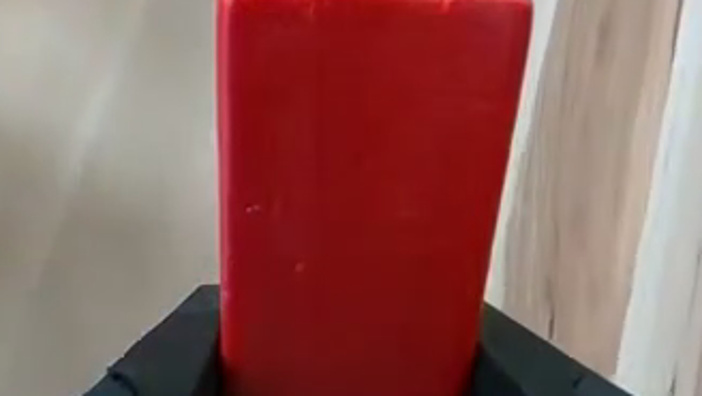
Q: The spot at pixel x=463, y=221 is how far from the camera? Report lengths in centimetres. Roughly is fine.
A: 8
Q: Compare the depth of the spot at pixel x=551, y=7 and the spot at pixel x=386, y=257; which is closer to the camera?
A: spot at pixel x=386, y=257
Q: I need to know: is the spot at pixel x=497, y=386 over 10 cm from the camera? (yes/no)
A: No
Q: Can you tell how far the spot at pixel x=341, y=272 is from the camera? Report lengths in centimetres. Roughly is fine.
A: 8
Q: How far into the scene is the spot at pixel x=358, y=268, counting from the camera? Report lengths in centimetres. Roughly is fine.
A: 8
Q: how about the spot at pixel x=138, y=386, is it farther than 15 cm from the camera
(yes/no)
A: No
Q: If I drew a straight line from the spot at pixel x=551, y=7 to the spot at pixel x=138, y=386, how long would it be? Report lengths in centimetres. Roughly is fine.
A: 22
